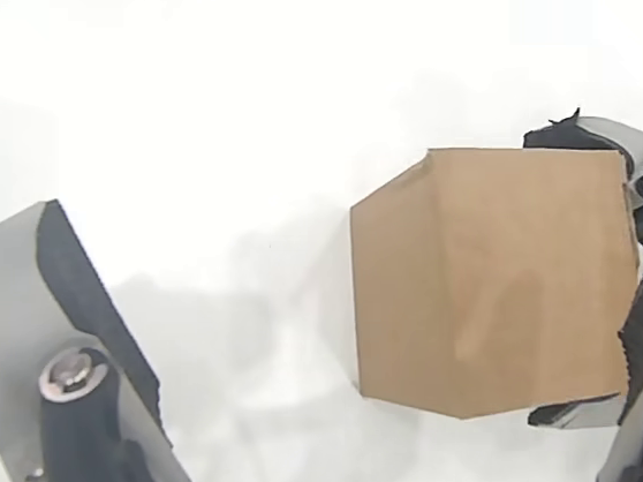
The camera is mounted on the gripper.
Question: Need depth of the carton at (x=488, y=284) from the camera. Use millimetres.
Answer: 168

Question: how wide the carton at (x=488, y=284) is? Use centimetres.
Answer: 10.8

